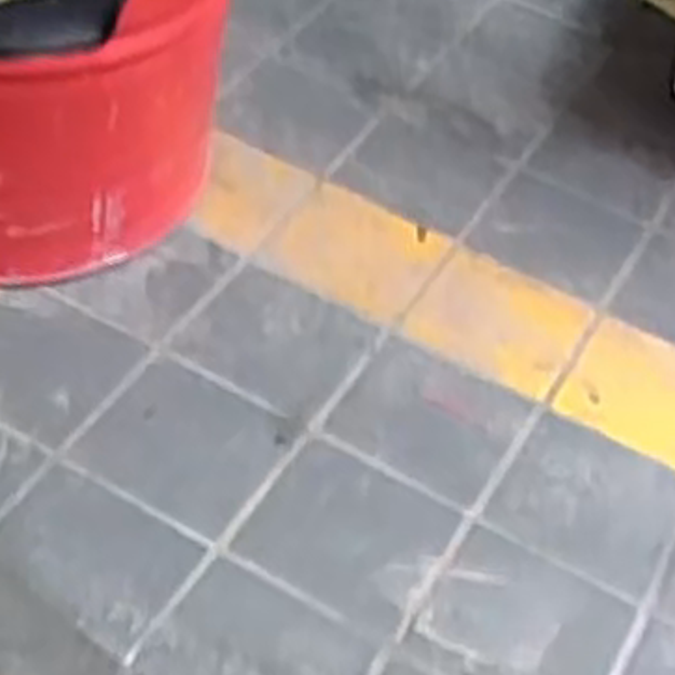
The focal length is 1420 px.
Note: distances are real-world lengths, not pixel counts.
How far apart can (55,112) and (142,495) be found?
0.43 metres

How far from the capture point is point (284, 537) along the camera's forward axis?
1.50 m

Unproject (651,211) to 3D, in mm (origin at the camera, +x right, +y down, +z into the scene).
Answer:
(430, -173, 1993)

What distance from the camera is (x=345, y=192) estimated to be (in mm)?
1924

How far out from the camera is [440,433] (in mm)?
1636

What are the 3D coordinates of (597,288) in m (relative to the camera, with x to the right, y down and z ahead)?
(0.336, -0.064, 1.878)

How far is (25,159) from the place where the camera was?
5.112 feet

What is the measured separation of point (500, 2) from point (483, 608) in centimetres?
117.8

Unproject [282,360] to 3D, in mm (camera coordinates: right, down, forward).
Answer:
(-66, 28, 1689)

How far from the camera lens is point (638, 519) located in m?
1.61

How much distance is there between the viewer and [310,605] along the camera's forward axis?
1.45 m

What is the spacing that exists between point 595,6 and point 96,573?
136.7cm

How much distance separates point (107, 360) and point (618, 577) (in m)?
0.62

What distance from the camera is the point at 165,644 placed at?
1384 mm

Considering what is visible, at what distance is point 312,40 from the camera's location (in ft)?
7.12

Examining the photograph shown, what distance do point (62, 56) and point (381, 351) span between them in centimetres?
51.3

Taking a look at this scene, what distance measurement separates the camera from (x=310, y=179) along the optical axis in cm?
194.1

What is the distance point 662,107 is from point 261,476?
2.857ft
